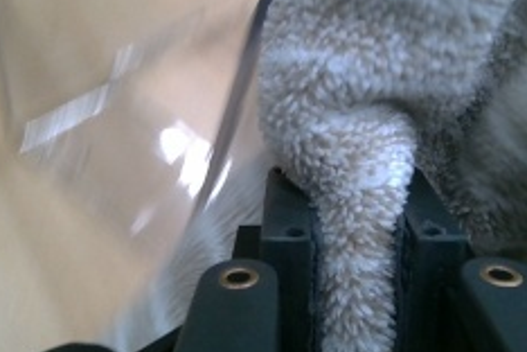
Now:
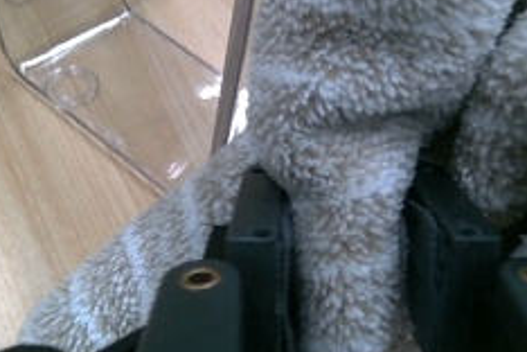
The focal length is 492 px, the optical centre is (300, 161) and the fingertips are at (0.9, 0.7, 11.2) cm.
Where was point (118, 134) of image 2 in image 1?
[109, 207]
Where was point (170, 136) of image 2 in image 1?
[153, 210]
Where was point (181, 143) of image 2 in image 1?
[163, 217]
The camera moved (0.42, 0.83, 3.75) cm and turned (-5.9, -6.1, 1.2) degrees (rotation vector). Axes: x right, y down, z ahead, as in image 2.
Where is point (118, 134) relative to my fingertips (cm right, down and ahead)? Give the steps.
Same point in image 1: (109, 207)
Lens distortion: small
Corrected for the turn = (109, 207) rotated by (5.9, 6.1, -1.2) degrees = (168, 159)
Parallax in x = 168 - 118 = 50 px
Pixels from centre = 168 - 300 = -132 px
Depth = (focal length * move right - pixels from centre * move ahead) / parallax = (492 * 0.42 - (-132) * 3.75) / 50 = (206.64 - (-495)) / 50 = 701.64 / 50 = 14.0 cm
Right of the camera = (x - centre x) * depth / focal length = (118 - 300) * 14.0 / 492 = -5.2 cm
Down from the camera = (y - centre y) * depth / focal length = (134 - 161) * 14.0 / 492 = -0.8 cm
From the fingertips = (right, down, depth) - fingertips = (-5.2, -0.8, 14.0) - (0.9, 0.7, 11.2) = (-6.1, -1.5, 2.8) cm
Between the fingers? no
